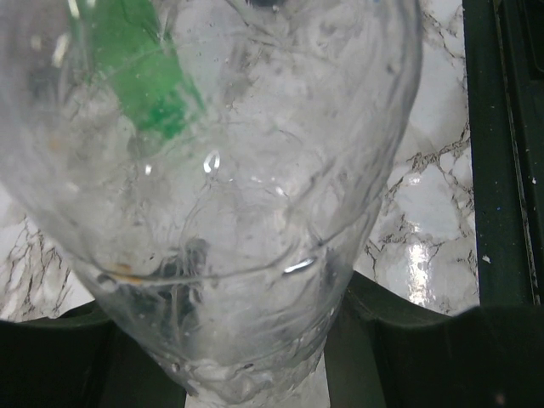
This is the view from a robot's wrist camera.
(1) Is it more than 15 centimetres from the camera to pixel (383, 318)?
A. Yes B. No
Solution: B
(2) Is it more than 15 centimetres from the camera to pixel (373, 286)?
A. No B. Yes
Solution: A
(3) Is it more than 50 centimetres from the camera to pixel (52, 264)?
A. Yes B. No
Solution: B
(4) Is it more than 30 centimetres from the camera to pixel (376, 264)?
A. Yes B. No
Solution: B
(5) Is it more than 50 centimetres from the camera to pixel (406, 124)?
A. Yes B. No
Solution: B
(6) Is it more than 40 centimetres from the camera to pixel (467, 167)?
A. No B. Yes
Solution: A
